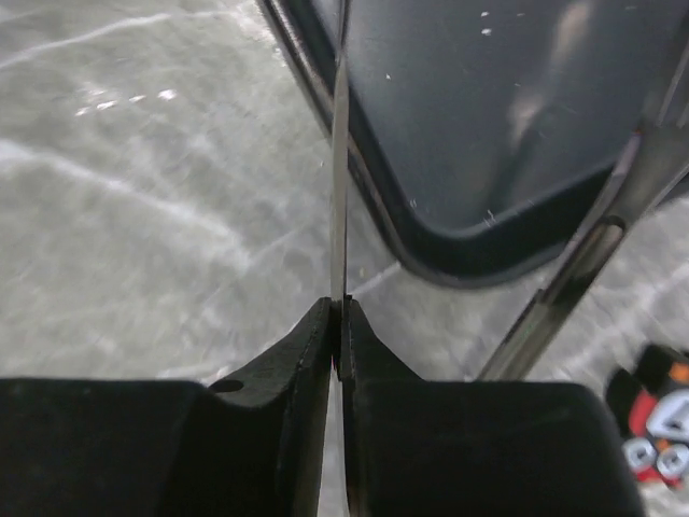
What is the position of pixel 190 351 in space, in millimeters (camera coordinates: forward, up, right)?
(178, -40, -69)

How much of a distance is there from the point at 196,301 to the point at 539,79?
0.159m

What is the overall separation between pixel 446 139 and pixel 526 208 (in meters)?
0.045

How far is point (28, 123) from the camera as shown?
5.68 inches

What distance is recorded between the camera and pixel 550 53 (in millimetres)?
156

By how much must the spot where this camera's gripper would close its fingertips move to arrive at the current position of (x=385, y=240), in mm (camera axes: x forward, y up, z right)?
(20, 25, 18)

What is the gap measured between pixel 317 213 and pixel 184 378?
3.63 inches

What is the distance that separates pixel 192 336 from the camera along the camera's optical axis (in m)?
0.176

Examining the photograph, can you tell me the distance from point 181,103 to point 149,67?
0.015m

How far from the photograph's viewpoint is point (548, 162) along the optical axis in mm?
169

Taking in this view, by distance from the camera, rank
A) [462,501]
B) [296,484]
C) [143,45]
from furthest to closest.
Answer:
[143,45] > [296,484] > [462,501]

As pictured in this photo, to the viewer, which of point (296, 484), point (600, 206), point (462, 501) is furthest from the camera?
point (600, 206)

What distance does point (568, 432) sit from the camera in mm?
31

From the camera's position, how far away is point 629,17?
6.11 inches

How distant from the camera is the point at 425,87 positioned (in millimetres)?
155

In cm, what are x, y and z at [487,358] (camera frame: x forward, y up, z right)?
(19.6, -4.7, 6.2)

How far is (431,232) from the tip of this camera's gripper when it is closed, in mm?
51

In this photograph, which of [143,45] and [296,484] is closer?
[296,484]

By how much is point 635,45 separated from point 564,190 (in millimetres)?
58

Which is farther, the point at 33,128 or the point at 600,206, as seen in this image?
the point at 600,206

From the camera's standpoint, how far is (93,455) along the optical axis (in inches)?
1.19

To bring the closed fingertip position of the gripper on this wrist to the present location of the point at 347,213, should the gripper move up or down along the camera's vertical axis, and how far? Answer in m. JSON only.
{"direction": "up", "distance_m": 0.035}

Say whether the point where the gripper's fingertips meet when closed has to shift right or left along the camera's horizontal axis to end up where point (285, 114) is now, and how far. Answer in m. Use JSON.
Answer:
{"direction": "left", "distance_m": 0.019}

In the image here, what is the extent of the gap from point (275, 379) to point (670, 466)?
0.229 m

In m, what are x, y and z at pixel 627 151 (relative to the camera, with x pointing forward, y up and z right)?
(0.170, 0.042, 0.111)

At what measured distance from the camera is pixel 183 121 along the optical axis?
0.150m
